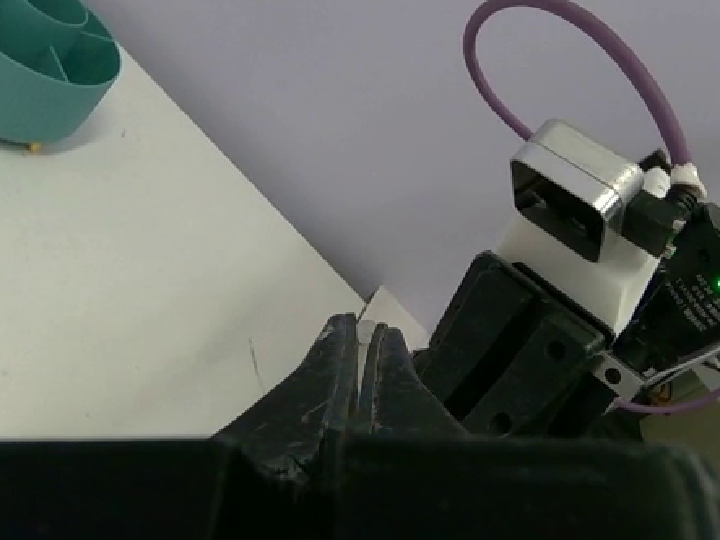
Taking depth into account, point (21, 176) and point (392, 156) are 16 inches apart.
In the real scene, point (503, 181) and point (689, 480) are separated by 30 inches, point to point.
Seen from the camera, point (21, 176) lies at a depth of 22 inches.
Point (114, 87) sits 29 inches from the camera.
